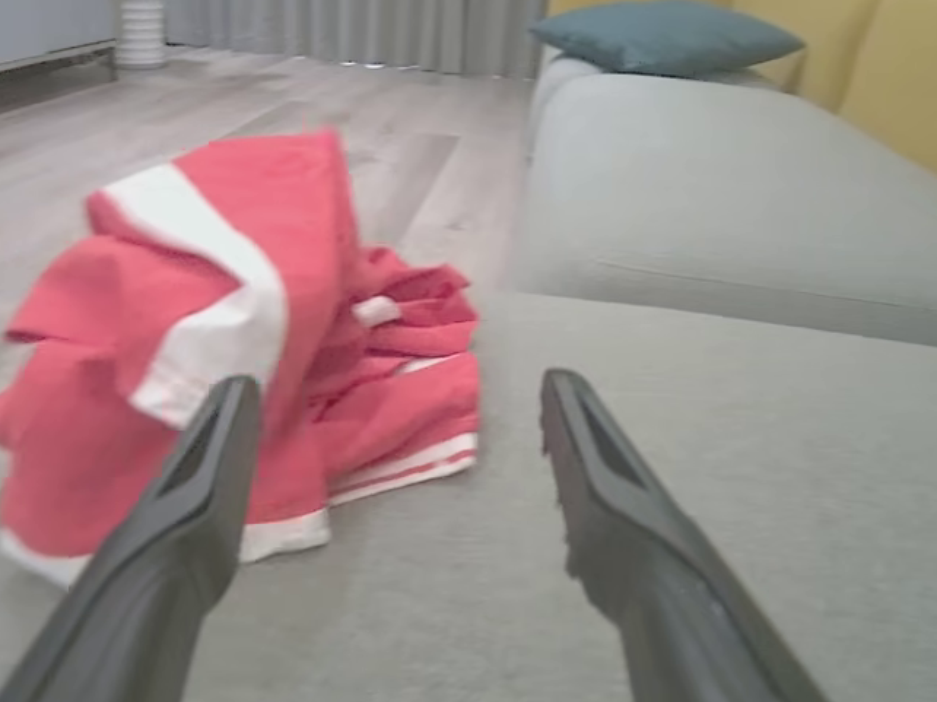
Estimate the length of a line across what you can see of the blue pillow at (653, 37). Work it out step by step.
True size ≈ 61.7 cm
Edge pixels: (536, 37), (796, 37)
Size in the image = 796 − 536 = 260 px
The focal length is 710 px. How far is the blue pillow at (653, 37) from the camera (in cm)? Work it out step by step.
Distance = focal length × true size ÷ size in the image = 710 × 61.7 ÷ 260 = 168.5 cm
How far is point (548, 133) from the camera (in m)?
1.251
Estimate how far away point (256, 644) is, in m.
0.242
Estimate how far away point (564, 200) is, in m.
0.817
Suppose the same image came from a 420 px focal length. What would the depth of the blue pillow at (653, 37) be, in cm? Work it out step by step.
Distance = focal length × true size ÷ size in the image = 420 × 61.7 ÷ 260 = 99.7 cm
